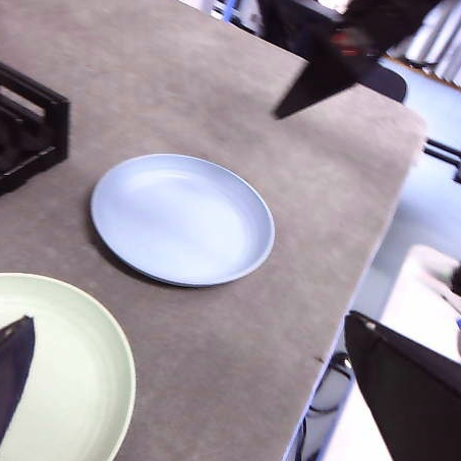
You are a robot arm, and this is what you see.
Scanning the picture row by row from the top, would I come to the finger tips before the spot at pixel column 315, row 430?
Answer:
yes
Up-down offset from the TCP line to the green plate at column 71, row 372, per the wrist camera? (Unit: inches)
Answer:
down: 6.3
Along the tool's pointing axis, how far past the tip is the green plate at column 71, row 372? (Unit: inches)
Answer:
7.6
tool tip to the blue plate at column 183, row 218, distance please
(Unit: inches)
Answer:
15.5
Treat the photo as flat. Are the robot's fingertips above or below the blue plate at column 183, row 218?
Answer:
below
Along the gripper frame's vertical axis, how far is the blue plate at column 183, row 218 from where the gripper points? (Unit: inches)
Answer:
down: 3.6
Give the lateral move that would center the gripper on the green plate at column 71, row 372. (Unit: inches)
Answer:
left: 3.7
